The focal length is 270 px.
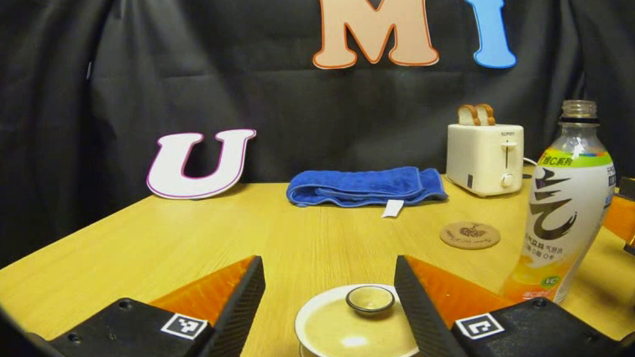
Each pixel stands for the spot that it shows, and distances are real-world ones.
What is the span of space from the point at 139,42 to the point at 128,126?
1.153 feet

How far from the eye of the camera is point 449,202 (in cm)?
53.7

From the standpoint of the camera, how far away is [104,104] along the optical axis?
0.649 meters

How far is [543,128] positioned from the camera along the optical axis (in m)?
0.717

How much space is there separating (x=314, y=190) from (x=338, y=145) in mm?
278

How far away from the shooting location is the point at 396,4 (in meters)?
0.616

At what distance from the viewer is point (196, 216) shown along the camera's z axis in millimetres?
503

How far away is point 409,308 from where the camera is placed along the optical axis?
11.7 centimetres

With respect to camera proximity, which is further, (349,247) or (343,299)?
(349,247)

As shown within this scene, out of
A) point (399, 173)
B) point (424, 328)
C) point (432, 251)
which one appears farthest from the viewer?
point (399, 173)

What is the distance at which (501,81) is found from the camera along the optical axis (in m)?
0.693

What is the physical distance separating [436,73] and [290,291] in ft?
2.501

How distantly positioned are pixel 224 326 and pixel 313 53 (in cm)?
78.4

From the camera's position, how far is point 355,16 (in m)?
0.633

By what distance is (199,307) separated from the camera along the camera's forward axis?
0.094 meters

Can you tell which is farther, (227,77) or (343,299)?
(227,77)

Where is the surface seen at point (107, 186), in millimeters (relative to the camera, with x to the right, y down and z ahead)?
(-724, 65, 722)

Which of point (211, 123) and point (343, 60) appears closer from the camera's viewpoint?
point (343, 60)

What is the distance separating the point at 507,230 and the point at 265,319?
0.388 metres

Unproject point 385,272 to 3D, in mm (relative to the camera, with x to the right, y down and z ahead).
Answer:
(79, 132, 302)

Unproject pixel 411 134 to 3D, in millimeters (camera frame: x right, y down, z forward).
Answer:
(291, -148, 779)

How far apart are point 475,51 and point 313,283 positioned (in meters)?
0.869

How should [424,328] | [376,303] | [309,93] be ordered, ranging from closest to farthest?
[424,328], [376,303], [309,93]
